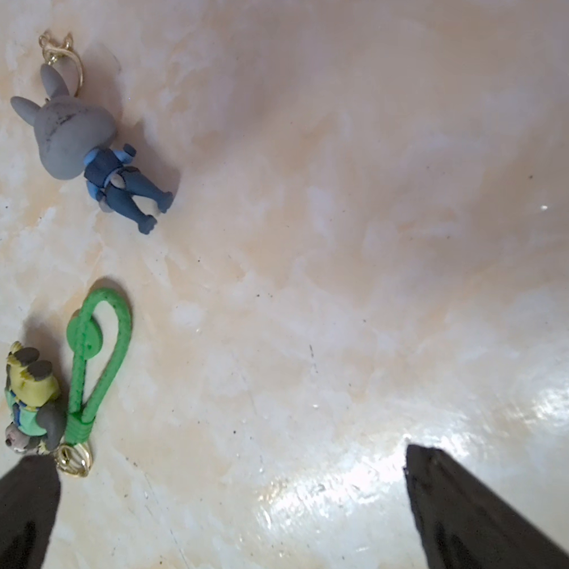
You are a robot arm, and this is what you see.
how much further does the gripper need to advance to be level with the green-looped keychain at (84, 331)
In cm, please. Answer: About 10.2 cm, forward only.
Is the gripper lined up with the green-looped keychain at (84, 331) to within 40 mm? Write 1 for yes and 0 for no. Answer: 0
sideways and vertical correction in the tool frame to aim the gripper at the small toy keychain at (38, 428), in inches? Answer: It's 4.2 in to the left and 3.2 in down.
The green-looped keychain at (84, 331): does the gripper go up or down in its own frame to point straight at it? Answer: Shift down.
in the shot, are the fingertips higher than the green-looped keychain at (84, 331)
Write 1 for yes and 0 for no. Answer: 0.
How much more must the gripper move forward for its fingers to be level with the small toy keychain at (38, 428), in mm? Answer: 88 mm more.
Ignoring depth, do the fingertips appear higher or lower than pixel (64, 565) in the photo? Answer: In the photo, the fingertips appear higher than pixel (64, 565).
